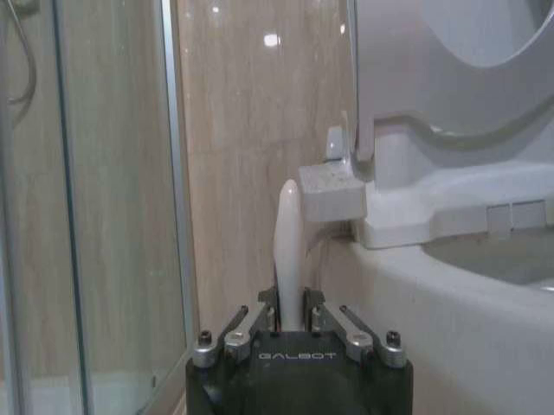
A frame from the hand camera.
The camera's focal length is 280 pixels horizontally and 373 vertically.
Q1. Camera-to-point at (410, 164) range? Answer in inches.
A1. 14.8 in.

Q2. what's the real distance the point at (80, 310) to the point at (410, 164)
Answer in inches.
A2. 21.0 in.

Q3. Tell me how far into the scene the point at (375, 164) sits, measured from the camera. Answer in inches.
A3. 14.9 in.

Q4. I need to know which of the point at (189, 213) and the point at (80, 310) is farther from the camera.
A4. The point at (189, 213).

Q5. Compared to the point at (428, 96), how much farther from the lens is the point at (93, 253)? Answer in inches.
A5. 5.3 in.

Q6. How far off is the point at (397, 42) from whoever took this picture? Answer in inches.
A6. 13.7 in.

